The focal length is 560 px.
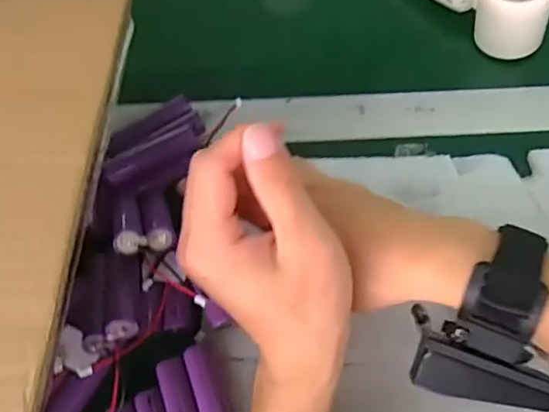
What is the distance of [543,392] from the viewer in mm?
264

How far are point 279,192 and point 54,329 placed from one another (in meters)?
0.100

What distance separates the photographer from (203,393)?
324 millimetres

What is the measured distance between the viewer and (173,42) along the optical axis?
0.583m

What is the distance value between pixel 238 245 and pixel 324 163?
0.168 m

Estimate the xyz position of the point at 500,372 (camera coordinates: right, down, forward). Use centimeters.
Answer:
(11.4, 8.3, 26.9)

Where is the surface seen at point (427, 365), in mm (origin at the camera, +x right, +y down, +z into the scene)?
(79, 82, 278)

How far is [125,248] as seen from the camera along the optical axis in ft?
1.124

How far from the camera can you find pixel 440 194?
14.83 inches

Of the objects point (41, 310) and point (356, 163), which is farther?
point (356, 163)

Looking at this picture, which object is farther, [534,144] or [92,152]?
[534,144]

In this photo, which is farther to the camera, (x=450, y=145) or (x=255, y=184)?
(x=450, y=145)

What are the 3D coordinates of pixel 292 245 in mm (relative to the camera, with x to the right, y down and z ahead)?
(8, 17, 239)

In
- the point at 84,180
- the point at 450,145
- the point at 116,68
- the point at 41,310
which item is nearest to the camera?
the point at 41,310

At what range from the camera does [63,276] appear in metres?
0.224

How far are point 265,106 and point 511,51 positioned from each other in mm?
200

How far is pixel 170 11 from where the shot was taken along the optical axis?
579 millimetres

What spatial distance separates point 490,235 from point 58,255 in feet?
0.638

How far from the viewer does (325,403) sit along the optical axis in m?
0.258

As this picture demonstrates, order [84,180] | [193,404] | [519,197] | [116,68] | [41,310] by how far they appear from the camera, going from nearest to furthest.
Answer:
1. [41,310]
2. [84,180]
3. [116,68]
4. [193,404]
5. [519,197]

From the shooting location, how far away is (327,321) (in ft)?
0.812
